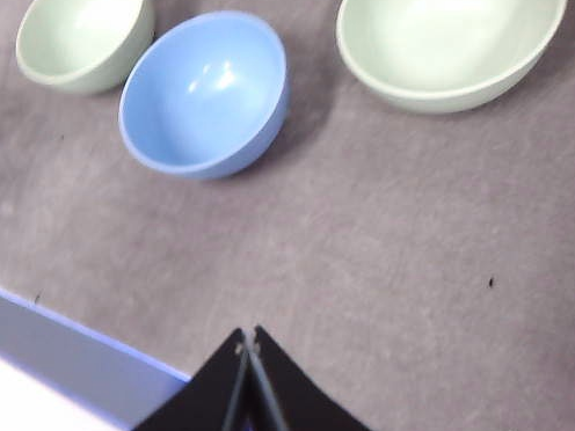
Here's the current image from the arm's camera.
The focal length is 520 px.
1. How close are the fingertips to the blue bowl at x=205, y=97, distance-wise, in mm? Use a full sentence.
The gap between the jaw tips and the blue bowl at x=205, y=97 is about 345 millimeters.
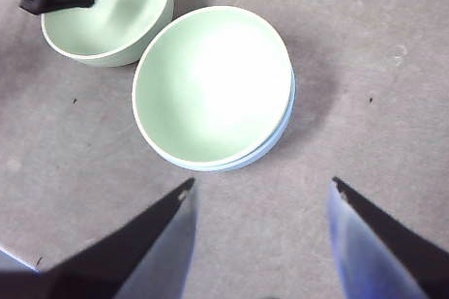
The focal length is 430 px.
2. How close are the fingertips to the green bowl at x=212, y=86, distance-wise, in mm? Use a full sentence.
The gap between the jaw tips and the green bowl at x=212, y=86 is about 281 millimeters.
